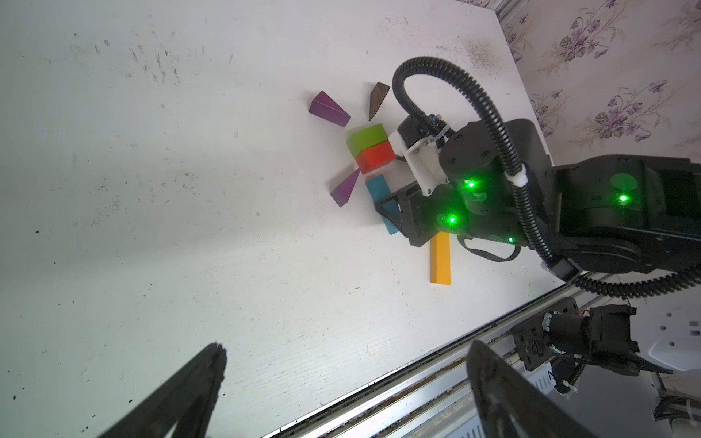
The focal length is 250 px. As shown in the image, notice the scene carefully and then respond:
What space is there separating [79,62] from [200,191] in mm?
201

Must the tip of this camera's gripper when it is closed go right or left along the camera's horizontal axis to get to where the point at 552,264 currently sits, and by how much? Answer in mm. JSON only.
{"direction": "right", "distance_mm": 170}

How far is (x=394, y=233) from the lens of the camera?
40.3 centimetres

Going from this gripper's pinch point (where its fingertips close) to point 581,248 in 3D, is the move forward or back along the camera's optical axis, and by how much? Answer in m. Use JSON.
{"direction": "forward", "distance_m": 0.093}

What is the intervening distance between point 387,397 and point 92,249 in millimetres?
393

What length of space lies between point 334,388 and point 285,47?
1.605 ft

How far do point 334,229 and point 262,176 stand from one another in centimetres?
12.4

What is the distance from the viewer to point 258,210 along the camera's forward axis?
33.3 centimetres

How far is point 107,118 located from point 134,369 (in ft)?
0.883

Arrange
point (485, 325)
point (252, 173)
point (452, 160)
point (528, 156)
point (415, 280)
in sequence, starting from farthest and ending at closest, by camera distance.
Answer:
1. point (485, 325)
2. point (415, 280)
3. point (252, 173)
4. point (452, 160)
5. point (528, 156)

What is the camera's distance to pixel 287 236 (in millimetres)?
339

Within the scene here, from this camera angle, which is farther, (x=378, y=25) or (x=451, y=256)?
(x=378, y=25)

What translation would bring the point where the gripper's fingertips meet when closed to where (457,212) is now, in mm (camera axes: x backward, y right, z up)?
(-173, 121, 54)

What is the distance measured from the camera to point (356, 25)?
1.591ft

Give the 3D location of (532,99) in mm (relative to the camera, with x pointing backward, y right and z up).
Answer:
(-728, 551, 324)

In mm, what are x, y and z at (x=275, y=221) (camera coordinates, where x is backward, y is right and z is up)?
(-338, -97, -8)

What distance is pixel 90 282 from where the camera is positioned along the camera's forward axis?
0.254 m

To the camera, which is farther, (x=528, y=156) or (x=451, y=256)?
(x=451, y=256)

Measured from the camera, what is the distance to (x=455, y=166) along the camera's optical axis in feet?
0.667

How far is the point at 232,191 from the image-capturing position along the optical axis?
0.326 meters

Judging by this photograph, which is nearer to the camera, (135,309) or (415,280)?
(135,309)

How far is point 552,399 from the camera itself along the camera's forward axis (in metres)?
0.442

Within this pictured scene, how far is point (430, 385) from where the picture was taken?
364 millimetres

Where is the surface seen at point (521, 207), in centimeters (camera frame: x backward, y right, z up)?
(-18.5, 13.2, 0.6)

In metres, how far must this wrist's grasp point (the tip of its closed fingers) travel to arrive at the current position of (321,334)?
0.253

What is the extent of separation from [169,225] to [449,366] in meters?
0.441

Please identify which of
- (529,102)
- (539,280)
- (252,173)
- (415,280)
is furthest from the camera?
(529,102)
